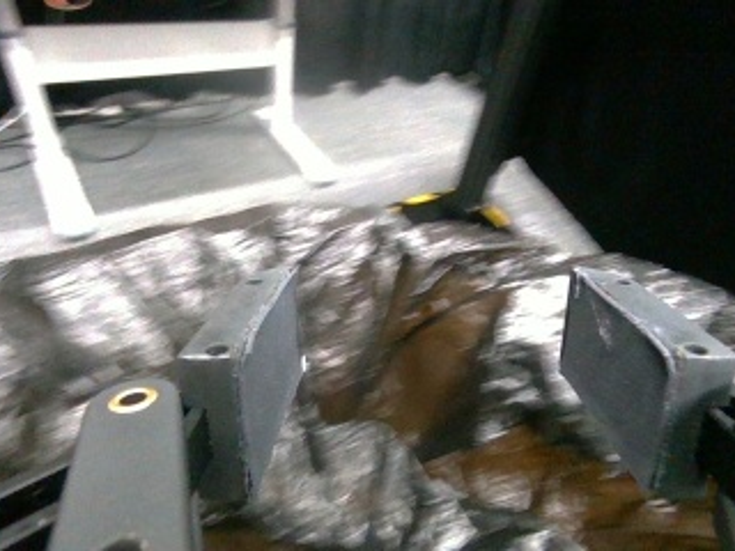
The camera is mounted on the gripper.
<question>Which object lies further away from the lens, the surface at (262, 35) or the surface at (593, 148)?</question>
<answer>surface at (262, 35)</answer>
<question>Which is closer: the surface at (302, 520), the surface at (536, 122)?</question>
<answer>surface at (302, 520)</answer>
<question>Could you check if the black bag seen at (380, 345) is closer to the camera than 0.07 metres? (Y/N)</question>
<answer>N</answer>
